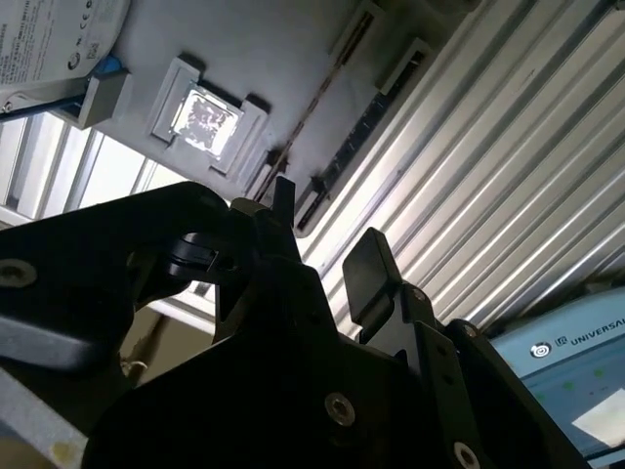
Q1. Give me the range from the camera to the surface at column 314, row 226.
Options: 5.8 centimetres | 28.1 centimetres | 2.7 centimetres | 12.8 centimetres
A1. 28.1 centimetres

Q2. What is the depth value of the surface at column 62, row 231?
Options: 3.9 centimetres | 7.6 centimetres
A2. 7.6 centimetres

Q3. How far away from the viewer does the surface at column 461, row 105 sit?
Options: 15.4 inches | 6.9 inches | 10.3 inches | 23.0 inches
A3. 10.3 inches

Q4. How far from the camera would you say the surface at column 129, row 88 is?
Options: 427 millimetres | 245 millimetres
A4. 245 millimetres

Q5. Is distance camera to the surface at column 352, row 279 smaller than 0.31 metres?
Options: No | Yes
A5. Yes

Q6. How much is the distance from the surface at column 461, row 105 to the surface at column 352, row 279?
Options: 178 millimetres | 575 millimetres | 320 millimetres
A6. 178 millimetres

